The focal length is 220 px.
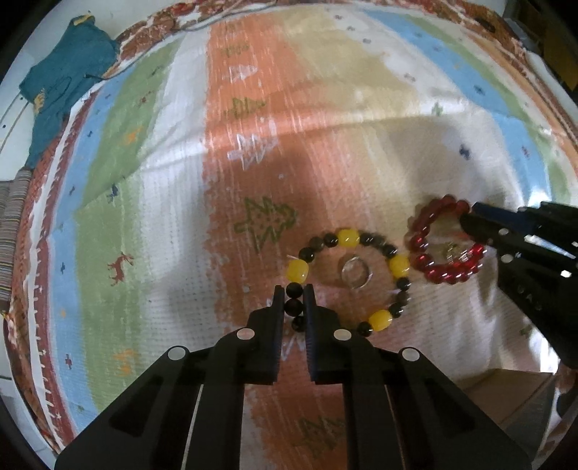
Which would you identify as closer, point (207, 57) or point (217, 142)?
point (217, 142)

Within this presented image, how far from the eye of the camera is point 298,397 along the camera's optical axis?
4.34 inches

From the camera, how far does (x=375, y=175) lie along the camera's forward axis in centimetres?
15.1

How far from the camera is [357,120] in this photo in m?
0.166

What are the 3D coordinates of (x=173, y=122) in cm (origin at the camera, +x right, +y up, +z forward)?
(-12.5, 12.1, 18.5)

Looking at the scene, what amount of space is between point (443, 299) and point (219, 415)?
5.83 inches

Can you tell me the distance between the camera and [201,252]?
0.141 meters

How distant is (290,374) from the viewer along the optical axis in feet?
0.377

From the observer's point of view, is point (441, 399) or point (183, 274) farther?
point (183, 274)

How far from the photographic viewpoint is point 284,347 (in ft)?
0.394

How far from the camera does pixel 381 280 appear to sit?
0.132m

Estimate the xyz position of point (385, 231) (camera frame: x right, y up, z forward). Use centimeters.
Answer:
(6.2, 0.5, 14.0)

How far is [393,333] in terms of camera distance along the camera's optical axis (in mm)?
122

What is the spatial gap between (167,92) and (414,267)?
12.95 inches

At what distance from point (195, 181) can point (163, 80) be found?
0.221m

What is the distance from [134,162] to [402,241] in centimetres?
25.1

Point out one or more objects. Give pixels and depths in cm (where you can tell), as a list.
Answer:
- striped cloth [252, 162]: 16.0 cm
- teal garment [62, 89]
